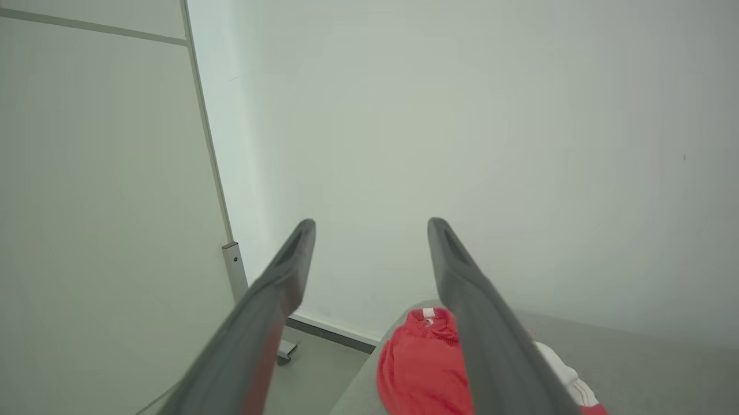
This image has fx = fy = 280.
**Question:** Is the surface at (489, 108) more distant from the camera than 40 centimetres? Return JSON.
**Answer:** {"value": true}

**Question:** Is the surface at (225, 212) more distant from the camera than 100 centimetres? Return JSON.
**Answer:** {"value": false}

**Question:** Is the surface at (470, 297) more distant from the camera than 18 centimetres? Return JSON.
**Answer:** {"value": false}

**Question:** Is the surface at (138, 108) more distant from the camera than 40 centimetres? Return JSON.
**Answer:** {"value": true}

